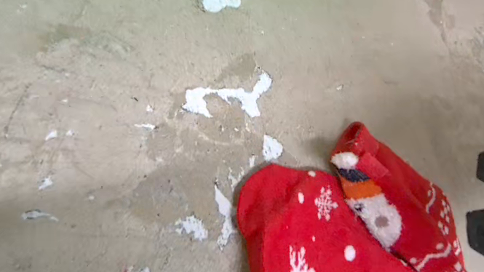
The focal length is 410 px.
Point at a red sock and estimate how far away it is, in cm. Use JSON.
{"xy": [398, 203], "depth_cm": 22.7}
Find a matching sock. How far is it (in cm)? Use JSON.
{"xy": [357, 267], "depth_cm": 21.8}
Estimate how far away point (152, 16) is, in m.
0.232
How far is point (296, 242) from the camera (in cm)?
20.8
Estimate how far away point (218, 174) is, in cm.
21.0
